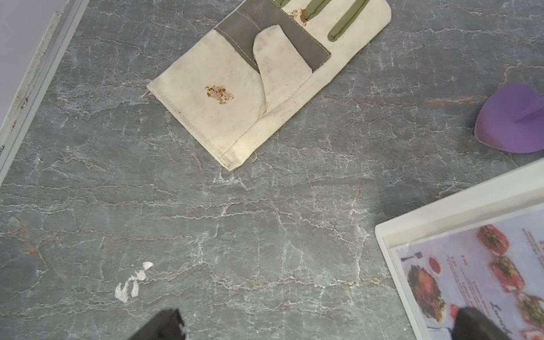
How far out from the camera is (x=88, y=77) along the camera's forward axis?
1.158ft

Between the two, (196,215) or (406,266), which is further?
(196,215)

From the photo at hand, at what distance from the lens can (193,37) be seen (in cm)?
35.2

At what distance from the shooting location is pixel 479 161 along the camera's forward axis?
289mm

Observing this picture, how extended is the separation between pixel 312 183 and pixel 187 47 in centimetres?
20.2

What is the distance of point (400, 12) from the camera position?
33.7cm

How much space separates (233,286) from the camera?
11.30 inches

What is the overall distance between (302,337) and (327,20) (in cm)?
30.4

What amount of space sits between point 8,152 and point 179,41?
0.20 meters

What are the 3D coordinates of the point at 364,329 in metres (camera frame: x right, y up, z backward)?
(0.083, -0.132, -0.266)

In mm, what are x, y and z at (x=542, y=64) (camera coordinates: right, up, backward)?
(311, 114, -306)

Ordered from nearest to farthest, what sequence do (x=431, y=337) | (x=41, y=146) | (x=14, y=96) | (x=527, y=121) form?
1. (x=431, y=337)
2. (x=527, y=121)
3. (x=41, y=146)
4. (x=14, y=96)

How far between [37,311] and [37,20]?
296mm

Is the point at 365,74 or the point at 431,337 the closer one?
the point at 431,337

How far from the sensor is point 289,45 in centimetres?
32.9

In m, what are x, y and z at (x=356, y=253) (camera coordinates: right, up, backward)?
(0.081, -0.073, -0.281)

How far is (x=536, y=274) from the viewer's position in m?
0.14

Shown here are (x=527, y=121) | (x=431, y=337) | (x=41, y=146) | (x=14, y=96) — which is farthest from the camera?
(x=14, y=96)

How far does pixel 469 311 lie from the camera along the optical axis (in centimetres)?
8.4

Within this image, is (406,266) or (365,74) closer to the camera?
(406,266)

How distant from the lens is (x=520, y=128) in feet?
0.92

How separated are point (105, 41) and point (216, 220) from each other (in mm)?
232

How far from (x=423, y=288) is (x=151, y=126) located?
295 mm
